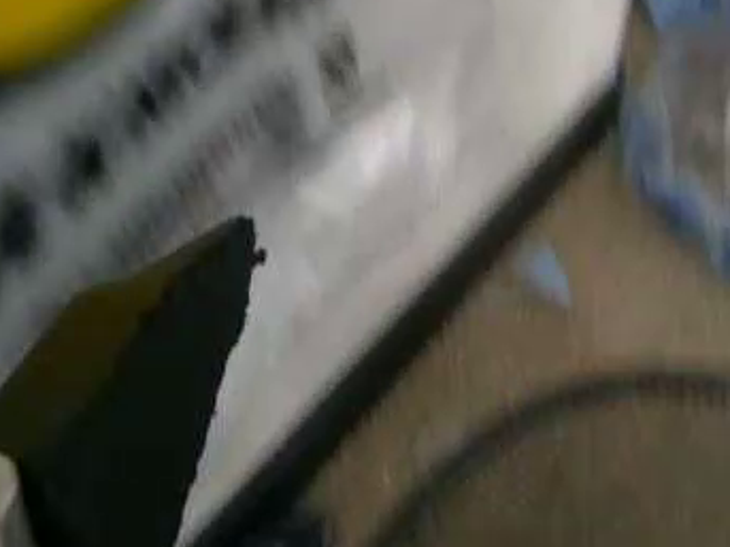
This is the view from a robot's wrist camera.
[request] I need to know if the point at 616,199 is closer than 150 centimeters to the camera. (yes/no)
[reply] Yes.
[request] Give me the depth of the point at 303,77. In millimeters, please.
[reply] 266 millimeters.
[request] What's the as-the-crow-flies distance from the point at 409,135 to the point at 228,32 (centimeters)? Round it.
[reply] 10 centimeters.
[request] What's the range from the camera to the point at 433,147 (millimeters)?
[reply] 327 millimeters.
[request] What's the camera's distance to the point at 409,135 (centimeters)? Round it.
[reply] 31 centimeters.
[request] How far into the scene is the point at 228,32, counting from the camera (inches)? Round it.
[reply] 9 inches.
